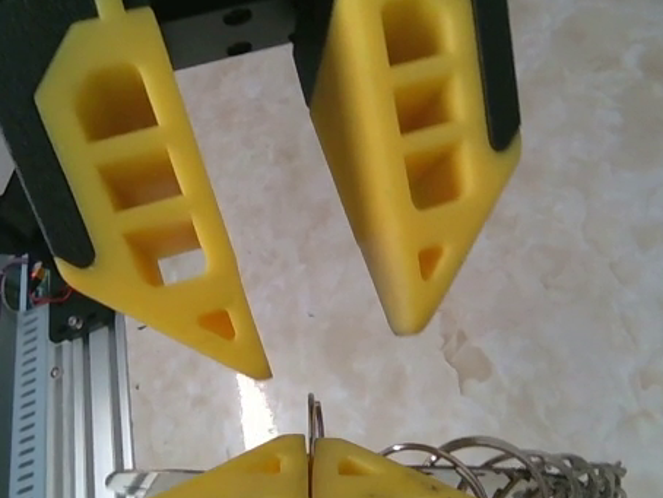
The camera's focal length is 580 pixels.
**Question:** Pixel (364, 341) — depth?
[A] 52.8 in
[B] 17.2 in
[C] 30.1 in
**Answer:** B

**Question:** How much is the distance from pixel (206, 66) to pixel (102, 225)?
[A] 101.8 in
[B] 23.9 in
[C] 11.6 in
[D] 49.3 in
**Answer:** B

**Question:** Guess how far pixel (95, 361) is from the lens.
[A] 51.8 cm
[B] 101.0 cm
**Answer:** A

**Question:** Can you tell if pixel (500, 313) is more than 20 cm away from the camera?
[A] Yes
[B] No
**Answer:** A

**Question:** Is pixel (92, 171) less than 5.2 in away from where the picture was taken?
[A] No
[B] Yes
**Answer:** B

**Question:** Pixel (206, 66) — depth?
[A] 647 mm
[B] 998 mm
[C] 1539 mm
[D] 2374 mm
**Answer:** A

